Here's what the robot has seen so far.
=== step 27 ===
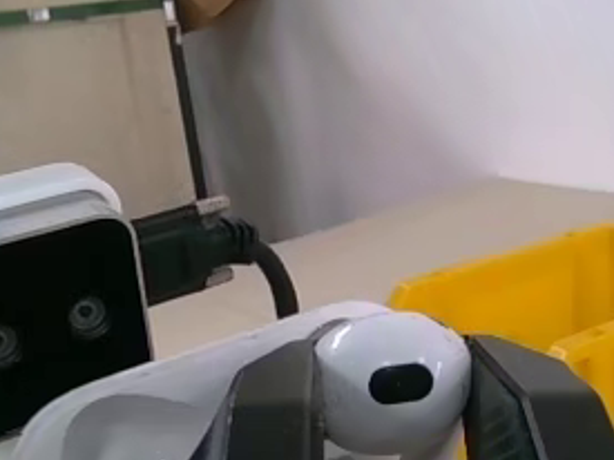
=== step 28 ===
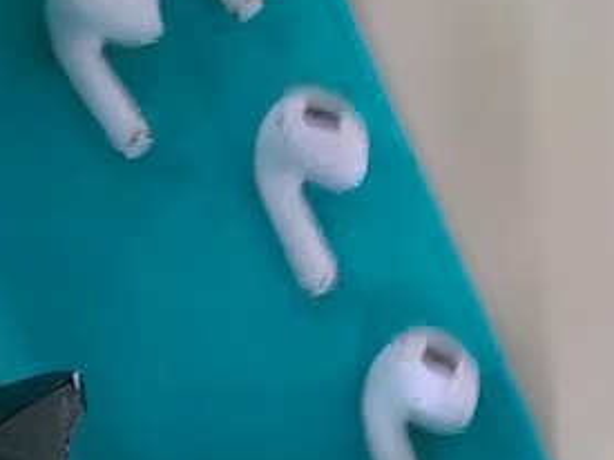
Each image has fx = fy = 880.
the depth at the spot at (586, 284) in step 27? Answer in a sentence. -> The camera is 493 millimetres from the spot at (586, 284) in step 27.
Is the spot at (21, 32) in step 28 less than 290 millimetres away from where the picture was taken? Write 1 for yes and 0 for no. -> 1
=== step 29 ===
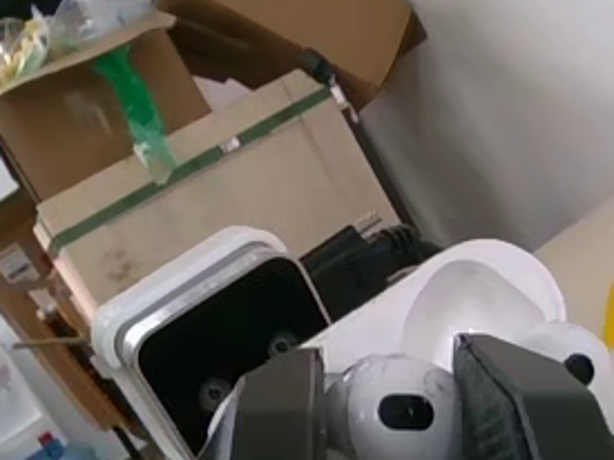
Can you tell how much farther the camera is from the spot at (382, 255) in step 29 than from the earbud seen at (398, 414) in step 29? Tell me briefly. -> Around 125 millimetres, I think.
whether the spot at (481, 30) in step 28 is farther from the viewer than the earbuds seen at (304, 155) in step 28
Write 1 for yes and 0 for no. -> 1
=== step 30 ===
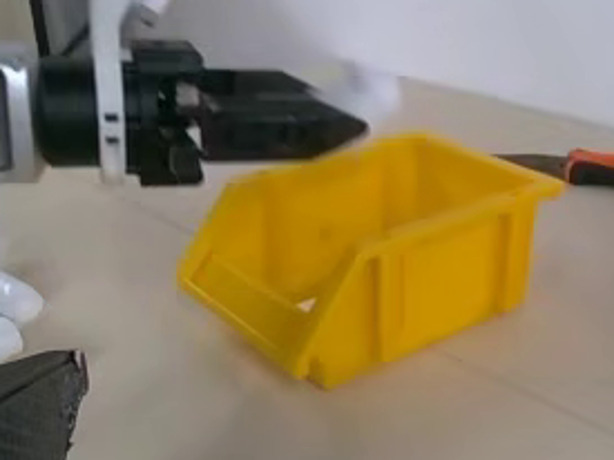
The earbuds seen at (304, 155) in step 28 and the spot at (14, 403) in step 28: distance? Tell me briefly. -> Straight line: 100 millimetres.
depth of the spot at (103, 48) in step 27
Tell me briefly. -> 1126 millimetres from the camera.
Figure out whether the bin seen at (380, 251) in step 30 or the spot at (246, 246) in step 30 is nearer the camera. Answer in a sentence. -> The bin seen at (380, 251) in step 30 is closest.
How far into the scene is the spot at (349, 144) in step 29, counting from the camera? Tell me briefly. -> Maybe 1216 millimetres.
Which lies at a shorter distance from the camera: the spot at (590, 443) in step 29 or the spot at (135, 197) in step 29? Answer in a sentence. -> The spot at (590, 443) in step 29 is nearer.
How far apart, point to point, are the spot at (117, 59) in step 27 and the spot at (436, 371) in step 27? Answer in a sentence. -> I get 1097 millimetres.
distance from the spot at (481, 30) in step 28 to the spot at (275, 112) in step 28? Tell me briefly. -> Just about 60 millimetres.
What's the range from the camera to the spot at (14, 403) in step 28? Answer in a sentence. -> Its depth is about 87 millimetres.
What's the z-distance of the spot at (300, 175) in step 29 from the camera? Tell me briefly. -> Estimated at 1195 millimetres.
